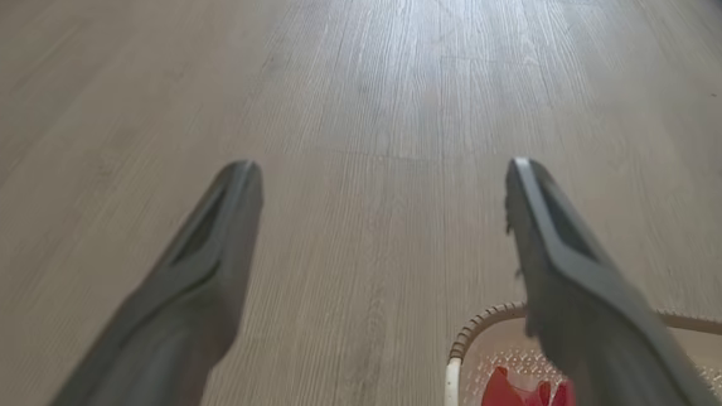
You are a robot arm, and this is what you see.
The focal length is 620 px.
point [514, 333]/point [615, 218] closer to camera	point [514, 333]
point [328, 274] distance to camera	72.8 cm
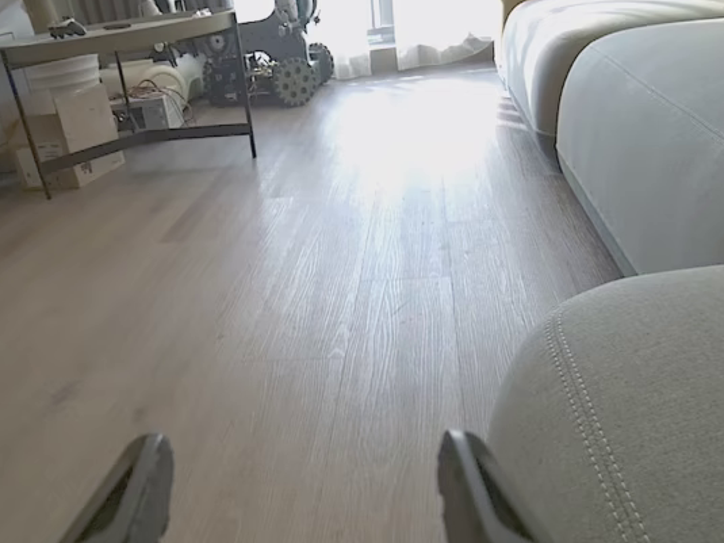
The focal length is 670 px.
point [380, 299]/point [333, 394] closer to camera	point [333, 394]
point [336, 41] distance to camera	390.0 cm
